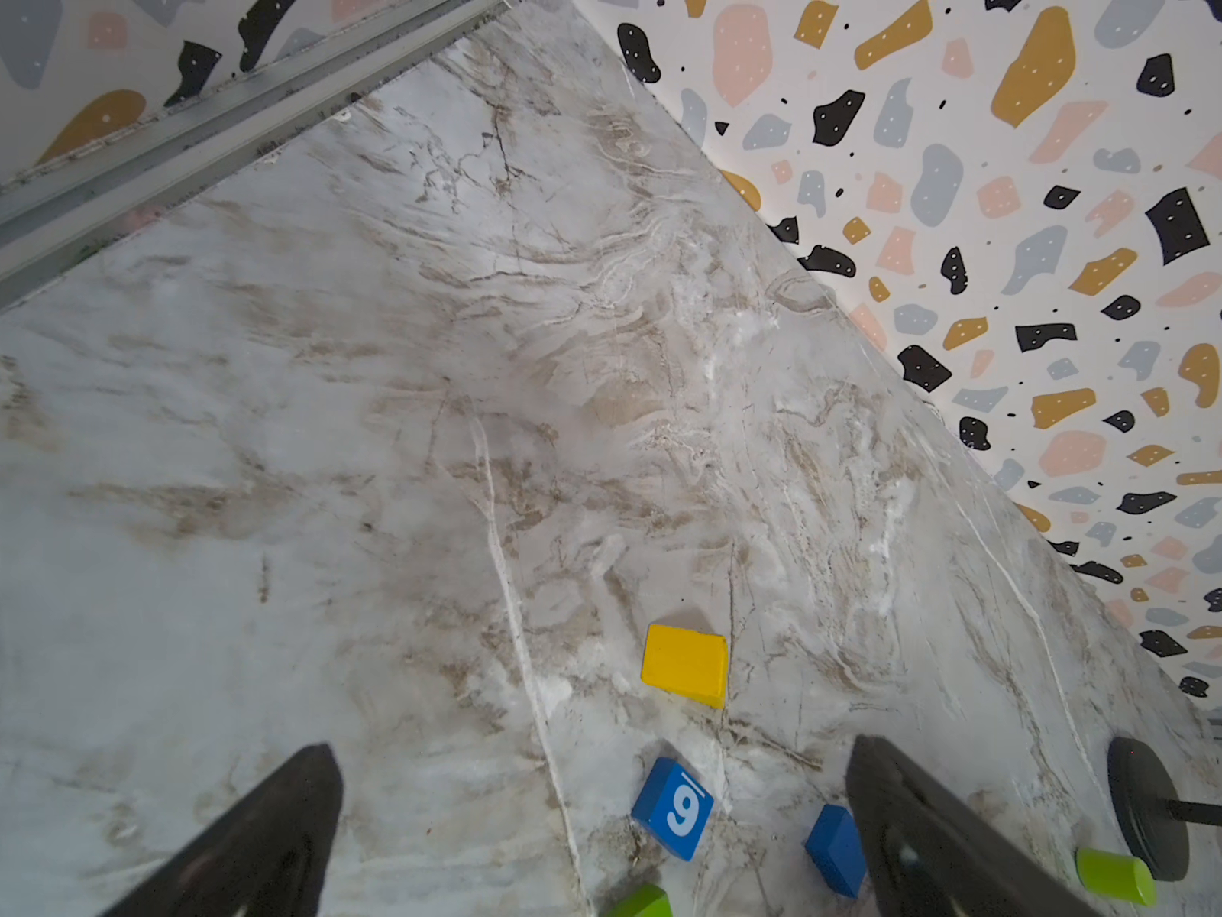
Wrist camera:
> To remove the green cylinder @ (1113, 873) from the shot by discarding one half, right or left, which half goes?
A. right
B. left
A
> A point further along the ray from the green cylinder @ (1113, 873) past the larger yellow block @ (686, 657) lies on which side of the larger yellow block @ (686, 657), left or right?
A. right
B. left
B
> If a second camera were placed far out along the first camera's view direction, facing back at it, which object would it see as more distant, the larger yellow block @ (686, 657) or the green cylinder @ (1113, 873)?
A. the green cylinder
B. the larger yellow block
B
> If a depth map placed the larger yellow block @ (686, 657) at the distance where the green cylinder @ (1113, 873) really is, would the mapped distance for the larger yellow block @ (686, 657) be too high or too low?
A. too high
B. too low
A
